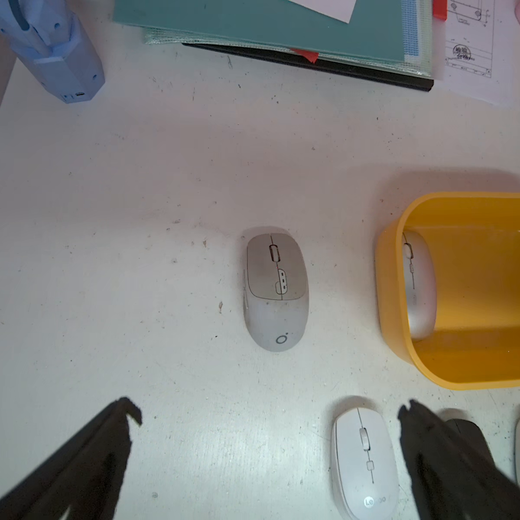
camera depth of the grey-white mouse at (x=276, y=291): 26.6cm
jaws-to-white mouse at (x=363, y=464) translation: right by 9.5cm, down by 20.5cm, forward by 10.2cm
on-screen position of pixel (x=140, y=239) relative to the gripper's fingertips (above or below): above
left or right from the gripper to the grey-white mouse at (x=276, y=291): right
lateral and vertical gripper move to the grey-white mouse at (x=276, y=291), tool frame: right by 1.2cm, down by 5.9cm
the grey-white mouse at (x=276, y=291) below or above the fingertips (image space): above
